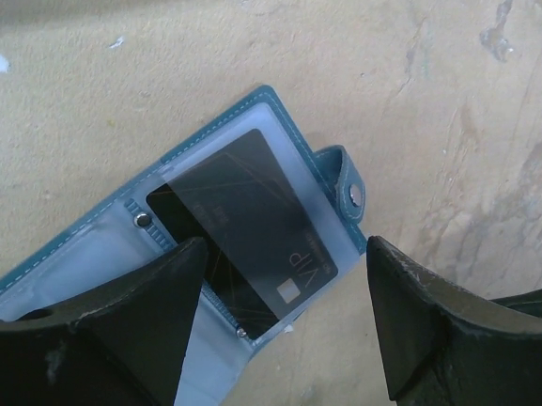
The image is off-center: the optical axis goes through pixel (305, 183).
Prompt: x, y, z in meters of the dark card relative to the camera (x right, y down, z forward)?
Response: [-0.016, 0.036, 0.166]

